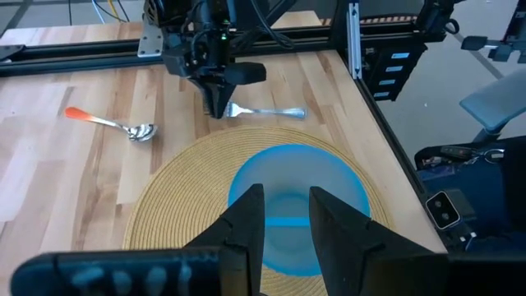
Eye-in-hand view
(1) if the hand moves 50 centimetres straight ahead, does it still fall short of the silver fork at pixel (271, 113)
Yes or no?
Solution: no
(2) What depth would a depth sensor at the camera report for the handle at pixel (288, 113)? Tell me briefly.
Solution: Depth: 49.9 centimetres.
